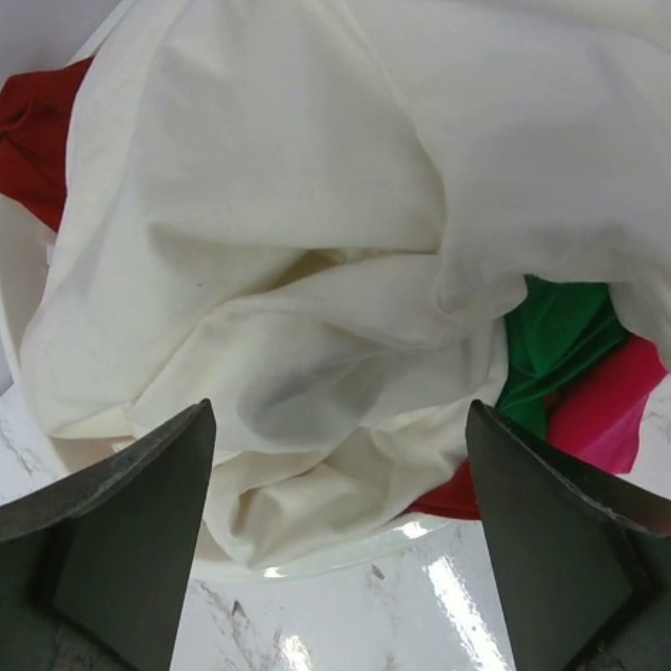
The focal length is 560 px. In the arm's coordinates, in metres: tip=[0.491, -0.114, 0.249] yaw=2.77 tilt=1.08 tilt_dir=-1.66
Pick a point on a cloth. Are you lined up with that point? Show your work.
Cloth: pixel (27, 125)
Where the gripper would land, going straight down: (385, 417)
Gap right in the picture: about -0.245 m
Gap up in the picture: about 0.180 m
Picture right, in the arm's axes = (cos(yaw), sin(yaw)) = (cos(2.77), sin(2.77)) = (-0.932, 0.363)
Picture up, in the arm's axes = (-sin(yaw), cos(yaw)) = (-0.363, -0.932)
Move = gap right * picture right + gap up * picture up = -0.245 * (-0.932, 0.363) + 0.180 * (-0.363, -0.932) = (0.163, -0.257) m
New position = tip + move = (0.491, -0.114) + (0.163, -0.257) = (0.654, -0.371) m
Distance to move = sqrt(0.163^2 + (-0.257)^2) = 0.304 m
Lined up (within 0.02 m)? 0.304 >= 0.02, so no
